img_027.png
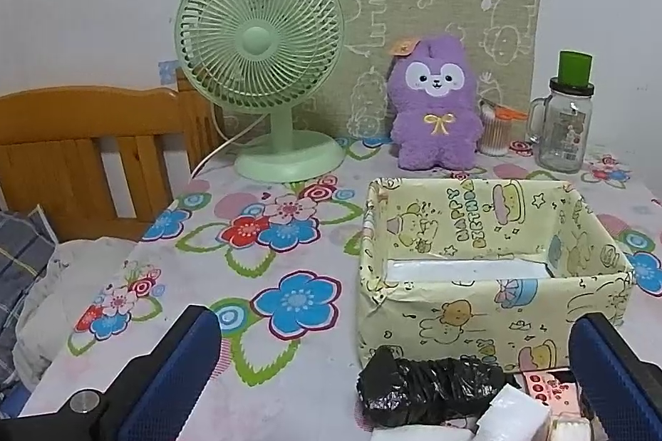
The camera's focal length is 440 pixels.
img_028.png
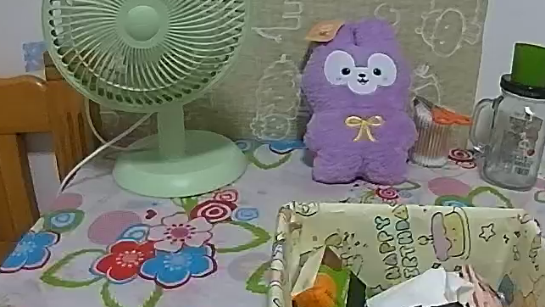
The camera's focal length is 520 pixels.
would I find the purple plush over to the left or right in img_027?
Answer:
right
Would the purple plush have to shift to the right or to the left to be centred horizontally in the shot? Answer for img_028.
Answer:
left
